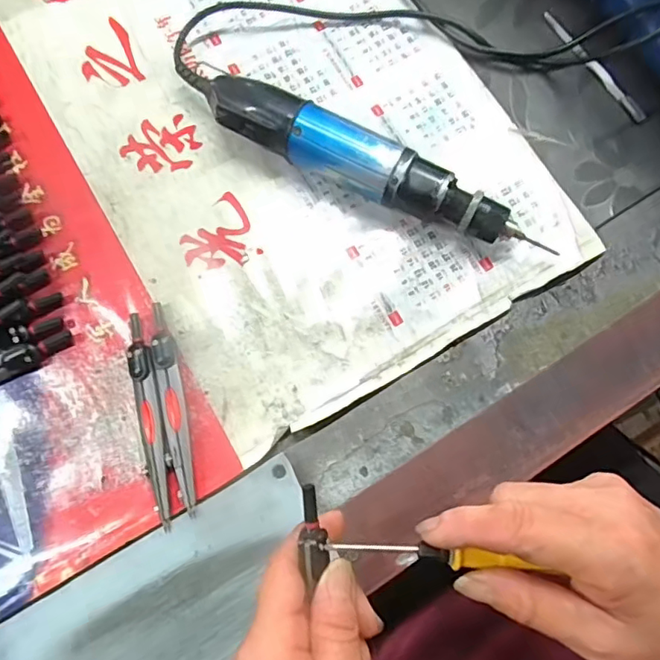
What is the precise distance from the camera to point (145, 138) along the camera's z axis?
379 millimetres

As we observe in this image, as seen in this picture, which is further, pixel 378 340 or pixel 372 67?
pixel 372 67

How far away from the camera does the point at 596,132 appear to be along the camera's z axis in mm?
382

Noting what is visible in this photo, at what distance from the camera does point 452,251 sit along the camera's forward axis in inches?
14.09

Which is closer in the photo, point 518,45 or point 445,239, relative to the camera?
point 445,239

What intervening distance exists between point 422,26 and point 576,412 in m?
0.295

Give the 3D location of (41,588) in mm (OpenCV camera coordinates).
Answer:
(-167, 150, 311)

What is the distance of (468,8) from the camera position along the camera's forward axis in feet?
1.343

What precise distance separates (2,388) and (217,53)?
275 mm

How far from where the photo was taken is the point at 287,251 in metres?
0.360

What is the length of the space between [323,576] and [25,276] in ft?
0.858

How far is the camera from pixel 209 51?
393mm

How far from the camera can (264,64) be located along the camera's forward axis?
1.285ft

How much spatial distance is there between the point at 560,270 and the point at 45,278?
0.334m

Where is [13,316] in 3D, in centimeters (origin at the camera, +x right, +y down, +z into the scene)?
(-19.7, -0.9, 33.5)

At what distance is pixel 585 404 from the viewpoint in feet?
1.103

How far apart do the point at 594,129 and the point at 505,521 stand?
29.8 centimetres

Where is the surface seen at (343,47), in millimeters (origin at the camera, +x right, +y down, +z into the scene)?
(10, -207, 394)

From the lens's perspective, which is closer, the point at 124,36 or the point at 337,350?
the point at 337,350

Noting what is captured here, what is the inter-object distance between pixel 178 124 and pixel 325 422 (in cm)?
23.3

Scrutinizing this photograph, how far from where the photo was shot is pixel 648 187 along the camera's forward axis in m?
0.368
